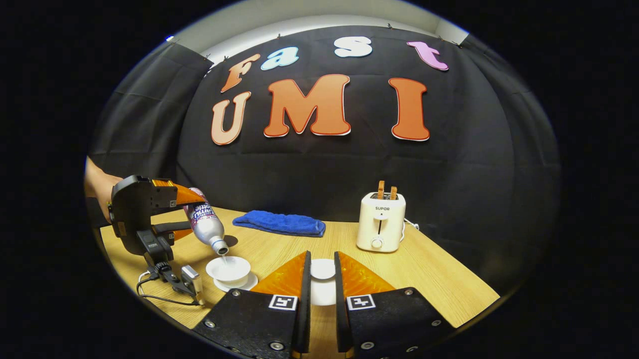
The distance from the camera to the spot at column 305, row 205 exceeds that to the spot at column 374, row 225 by 28.4 centimetres.
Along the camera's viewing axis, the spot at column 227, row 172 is 71.9 centimetres out.
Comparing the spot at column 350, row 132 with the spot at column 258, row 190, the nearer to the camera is the spot at column 350, row 132.
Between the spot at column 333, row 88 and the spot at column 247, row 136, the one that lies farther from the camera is the spot at column 247, row 136.
